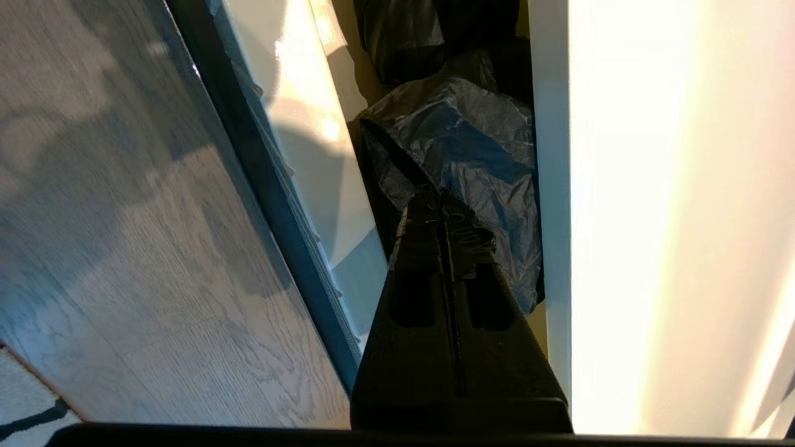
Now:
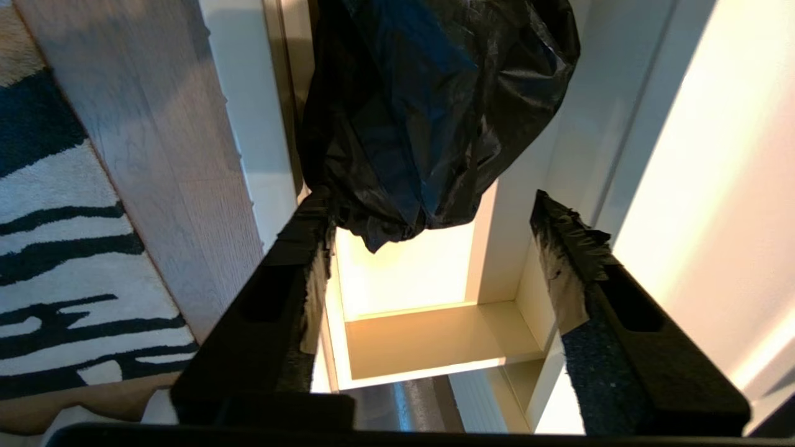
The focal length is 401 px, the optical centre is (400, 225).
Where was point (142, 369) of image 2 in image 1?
out of view
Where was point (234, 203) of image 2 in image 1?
[190, 356]
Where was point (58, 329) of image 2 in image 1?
out of view
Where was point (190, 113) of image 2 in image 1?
[115, 283]
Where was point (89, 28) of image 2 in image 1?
out of view
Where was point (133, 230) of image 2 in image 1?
[83, 423]
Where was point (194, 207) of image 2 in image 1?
[147, 374]
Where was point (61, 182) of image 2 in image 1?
out of view
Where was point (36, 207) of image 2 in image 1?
out of view
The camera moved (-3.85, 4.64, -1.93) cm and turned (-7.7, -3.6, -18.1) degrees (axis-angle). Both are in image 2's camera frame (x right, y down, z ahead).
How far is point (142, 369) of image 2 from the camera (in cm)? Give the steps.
Same point in image 1: out of view, so can't triangulate
Depth ≈ 78.7 cm
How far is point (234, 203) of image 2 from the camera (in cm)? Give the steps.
Same point in image 1: (190, 356)
Lens distortion: small
Without the rotation = (190, 356) rotated by (7.7, 3.6, 18.1) degrees = (205, 233)
Parallax in y = 233 - 203 = 30 px
Pixels from centre = 233 - 225 = 8 px
Depth = (focal length · move down - pixels from centre · move ahead) / parallax = (401 · 4.64 - 8 · (-1.93)) / 30 = (1860.64 - (-15.44)) / 30 = 1876.08 / 30 = 62.5 cm
